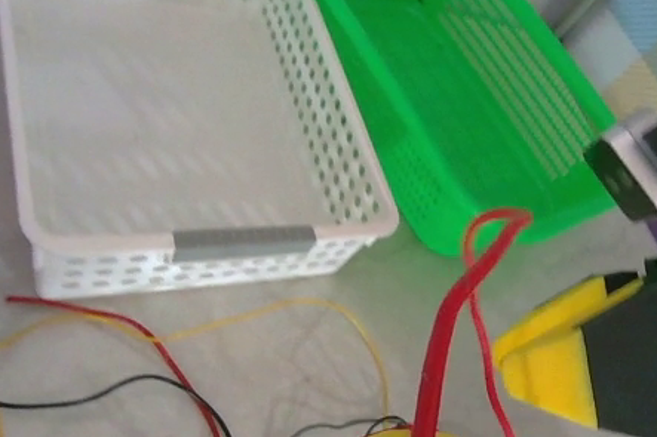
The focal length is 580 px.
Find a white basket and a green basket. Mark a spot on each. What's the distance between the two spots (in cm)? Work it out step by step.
White basket: pixel (193, 151), depth ≈ 42.2 cm
Green basket: pixel (482, 114), depth ≈ 63.3 cm
Offset across the image ≈ 24.8 cm
Depth offset = 63.3 - 42.2 = 21.1 cm
Distance = sqrt(offset across the image^2 + depth offset^2) = sqrt(24.8^2 + 21.1^2) = 32.6 cm
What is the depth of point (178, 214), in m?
0.39
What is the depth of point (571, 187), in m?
0.60
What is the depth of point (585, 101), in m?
0.59
